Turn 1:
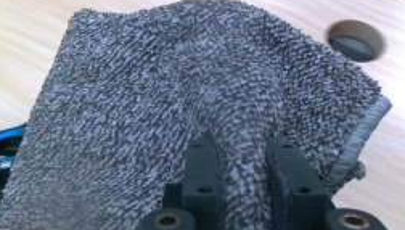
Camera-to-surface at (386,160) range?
0.236 metres or so.
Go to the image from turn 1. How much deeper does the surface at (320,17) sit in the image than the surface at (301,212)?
Close to 0.241 metres.
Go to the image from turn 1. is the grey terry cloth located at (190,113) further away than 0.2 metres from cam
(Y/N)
N.
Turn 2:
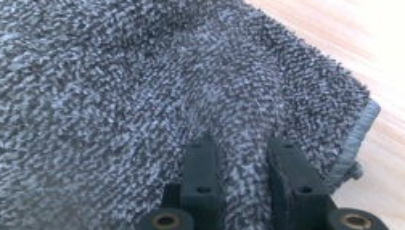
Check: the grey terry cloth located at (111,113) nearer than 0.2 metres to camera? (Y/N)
Y.
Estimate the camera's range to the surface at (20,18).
Maybe 0.120 metres.
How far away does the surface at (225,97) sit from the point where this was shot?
Depth: 0.112 metres.
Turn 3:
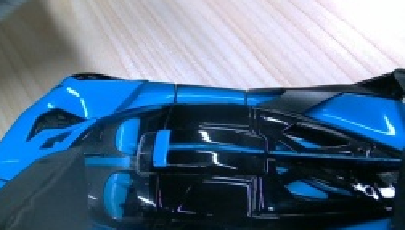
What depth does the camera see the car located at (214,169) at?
About 0.093 metres from the camera.
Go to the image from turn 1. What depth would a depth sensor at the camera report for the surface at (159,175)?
Somewhere near 0.100 metres.
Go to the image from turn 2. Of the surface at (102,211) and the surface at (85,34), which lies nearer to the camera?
The surface at (102,211) is closer to the camera.
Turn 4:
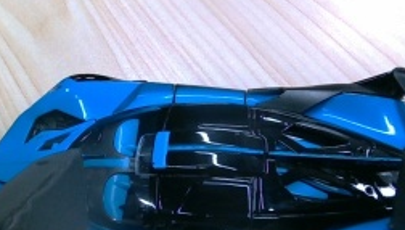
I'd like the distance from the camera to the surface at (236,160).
About 0.092 metres from the camera.
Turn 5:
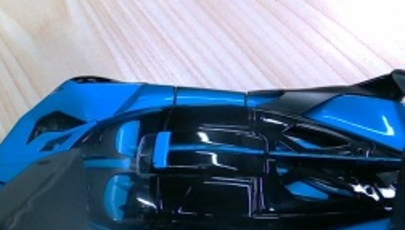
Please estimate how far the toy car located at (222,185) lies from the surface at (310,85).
The distance is about 0.084 metres.
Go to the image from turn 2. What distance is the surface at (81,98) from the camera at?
0.111 metres.
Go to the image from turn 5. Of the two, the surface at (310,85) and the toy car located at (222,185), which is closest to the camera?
The toy car located at (222,185) is nearer.
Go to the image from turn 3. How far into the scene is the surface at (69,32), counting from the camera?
0.177 metres or so.
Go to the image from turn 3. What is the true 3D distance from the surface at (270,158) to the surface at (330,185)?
Roughly 0.018 metres in a straight line.
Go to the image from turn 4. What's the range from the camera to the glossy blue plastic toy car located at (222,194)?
Approximately 0.090 metres.
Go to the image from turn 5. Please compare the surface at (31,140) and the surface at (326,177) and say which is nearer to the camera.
That would be the surface at (326,177).
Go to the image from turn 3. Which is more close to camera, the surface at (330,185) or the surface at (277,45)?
The surface at (330,185) is in front.
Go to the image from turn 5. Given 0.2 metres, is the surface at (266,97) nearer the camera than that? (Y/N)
Y.
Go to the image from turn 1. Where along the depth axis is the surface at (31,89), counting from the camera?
The depth is 0.274 metres.
